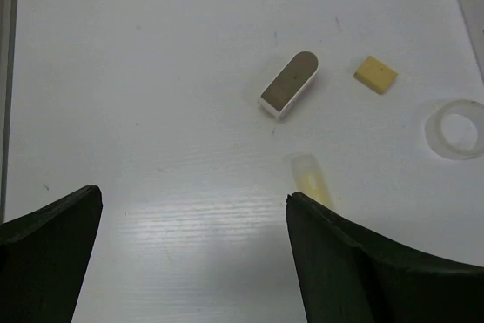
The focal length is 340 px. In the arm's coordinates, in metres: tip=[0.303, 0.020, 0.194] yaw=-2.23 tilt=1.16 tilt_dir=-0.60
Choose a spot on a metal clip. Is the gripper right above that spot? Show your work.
Metal clip: pixel (290, 83)
Where the gripper would land: (229, 227)
Error right in the picture ≈ 0.060 m
Error up in the picture ≈ 0.123 m
Picture right, in the arm's axes = (cos(yaw), sin(yaw)) = (cos(-2.23), sin(-2.23)) = (-0.612, -0.790)
Picture up, in the arm's axes = (-sin(yaw), cos(yaw)) = (0.790, -0.612)
Move = error right × picture right + error up × picture up = 0.060 × (-0.612, -0.790) + 0.123 × (0.790, -0.612) = (0.060, -0.123) m
New position = tip + move = (0.303, 0.020) + (0.060, -0.123) = (0.363, -0.103) m
Length of the move = √(0.060² + (-0.123)²) = 0.137 m
Lined up (within 0.02 m)? 0.137 ≥ 0.02, so no
